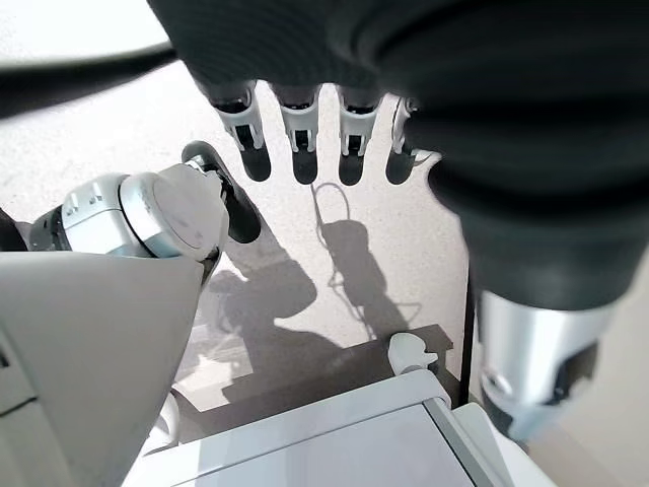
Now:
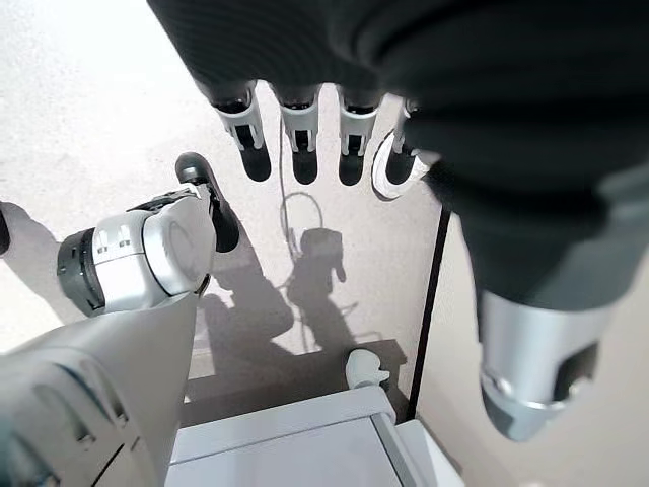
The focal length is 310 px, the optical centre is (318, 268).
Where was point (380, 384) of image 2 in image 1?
[428, 367]
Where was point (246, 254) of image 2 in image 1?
[270, 244]
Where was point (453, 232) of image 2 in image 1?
hidden
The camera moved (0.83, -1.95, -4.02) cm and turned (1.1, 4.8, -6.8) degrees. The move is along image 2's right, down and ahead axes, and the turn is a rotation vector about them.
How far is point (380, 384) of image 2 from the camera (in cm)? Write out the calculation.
Match in image 1: (428, 367)
Lens distortion: small
Without the rotation = (428, 367) rotated by (-1.1, -4.8, 6.8) degrees = (388, 382)
Shift in x = 388 − 380 = 8 px, too small to triangulate
Depth ≈ 74.5 cm
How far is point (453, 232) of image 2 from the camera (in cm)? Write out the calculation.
Match in image 1: hidden, so can't triangulate
Depth ≈ 68.7 cm
